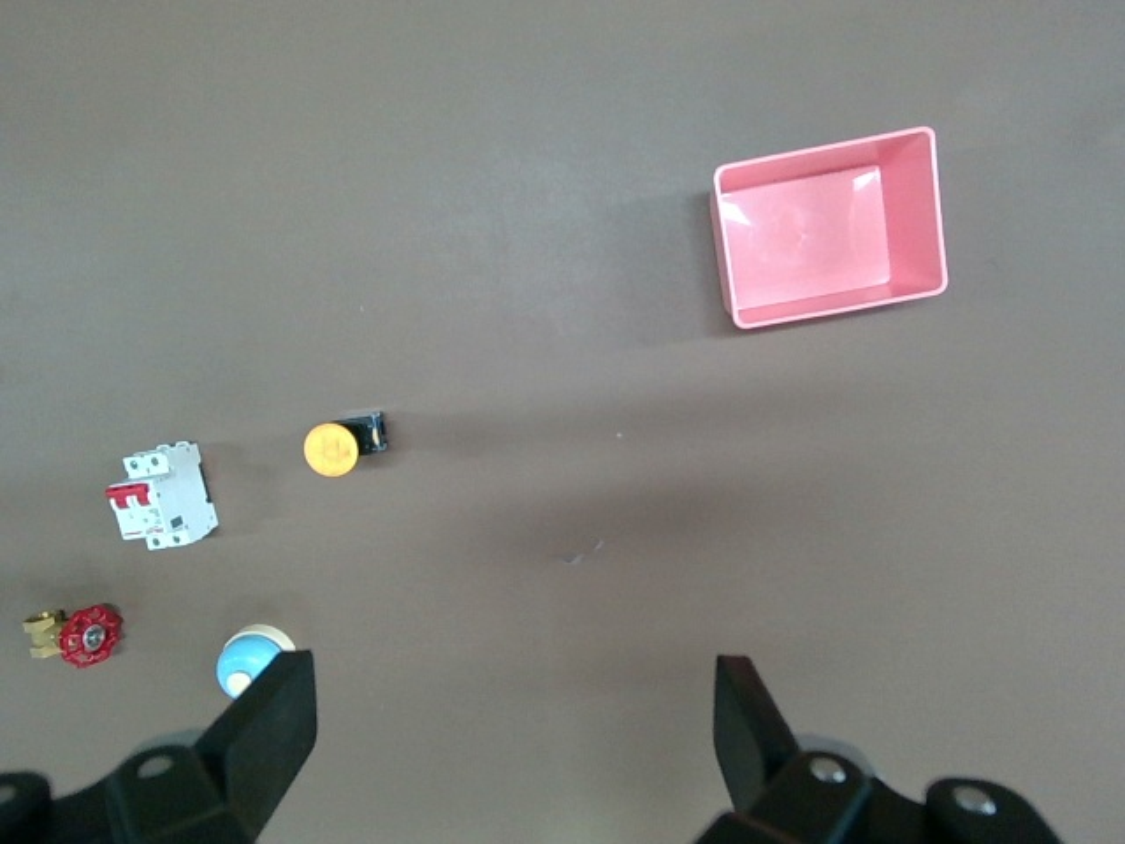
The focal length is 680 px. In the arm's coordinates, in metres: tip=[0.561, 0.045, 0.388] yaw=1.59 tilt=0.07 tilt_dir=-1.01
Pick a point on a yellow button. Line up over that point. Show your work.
Yellow button: at (329, 443)
Spot straight below the gripper: (576, 425)
Gap right in the image ≈ -0.174 m
Gap up in the image ≈ -0.002 m
Image right, in the arm's axes = (cos(yaw), sin(yaw)) = (cos(1.59), sin(1.59)) = (-0.019, 1.000)
Image up, in the arm's axes = (-sin(yaw), cos(yaw)) = (-1.000, -0.019)
Move = gap right × image right + gap up × image up = -0.174 × (-0.019, 1.000) + (-0.002) × (-1.000, -0.019) = (0.005, -0.174) m
Goal = tip + move = (0.561, 0.045) + (0.005, -0.174) = (0.566, -0.129) m
Distance to move = √(0.005² + (-0.174)²) = 0.174 m
Lined up already (within 0.02 m)? 0.174 ≥ 0.02, so no
